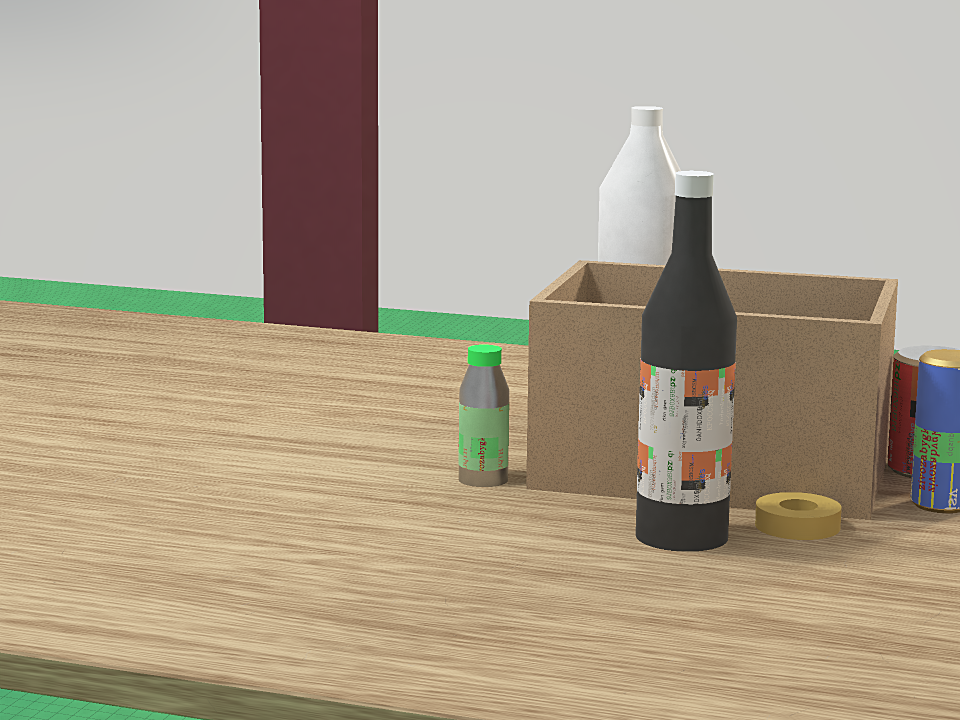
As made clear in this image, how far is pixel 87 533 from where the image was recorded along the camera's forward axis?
166.6 centimetres

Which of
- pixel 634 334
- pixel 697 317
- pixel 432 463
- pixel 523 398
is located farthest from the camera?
pixel 523 398

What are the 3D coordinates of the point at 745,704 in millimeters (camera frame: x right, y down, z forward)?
(175, 227, 1337)

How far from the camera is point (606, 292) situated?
193.4 centimetres

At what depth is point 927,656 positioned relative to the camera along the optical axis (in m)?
1.422

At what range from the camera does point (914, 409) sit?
182.3 centimetres

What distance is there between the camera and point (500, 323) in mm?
6627

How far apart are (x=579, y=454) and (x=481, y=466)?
8.9cm

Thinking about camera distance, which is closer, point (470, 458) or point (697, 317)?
point (697, 317)

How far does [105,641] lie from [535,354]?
500 millimetres

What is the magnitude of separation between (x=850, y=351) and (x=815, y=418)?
0.214 ft

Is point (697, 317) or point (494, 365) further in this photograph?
point (494, 365)

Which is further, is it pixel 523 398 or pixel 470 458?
pixel 523 398

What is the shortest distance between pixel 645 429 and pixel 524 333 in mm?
4855

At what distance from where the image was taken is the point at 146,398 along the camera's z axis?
6.859 feet

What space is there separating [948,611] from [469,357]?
492mm

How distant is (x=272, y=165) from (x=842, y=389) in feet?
6.082

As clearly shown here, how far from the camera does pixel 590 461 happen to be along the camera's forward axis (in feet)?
5.825

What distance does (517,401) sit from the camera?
2094 millimetres

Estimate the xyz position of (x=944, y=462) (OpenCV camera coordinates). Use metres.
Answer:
(0.395, 0.087, 1.727)

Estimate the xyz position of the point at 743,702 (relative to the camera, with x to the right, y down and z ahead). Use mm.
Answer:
(174, 226, 1340)

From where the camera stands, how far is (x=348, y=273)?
340.1 centimetres

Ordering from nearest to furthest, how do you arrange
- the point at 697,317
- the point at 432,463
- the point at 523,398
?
the point at 697,317
the point at 432,463
the point at 523,398
